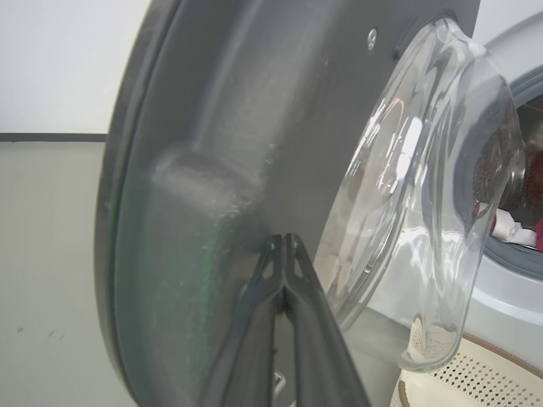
> What is the distance between the camera and the surface at (531, 255)?
17.7 in
> Range to the surface at (39, 92)?
39.2 in
> Of the two, the surface at (505, 295) and the surface at (527, 118), which one is farther back?
the surface at (527, 118)
> Give the depth of the surface at (500, 229) relative to the camera.
18.4 in
> camera to the surface at (529, 76) distance pls
13.9 in
> Camera-to-surface at (528, 157) range?
25.3 in
> How far do you reckon the surface at (39, 92) is from the surface at (531, 255)?
58.2 in
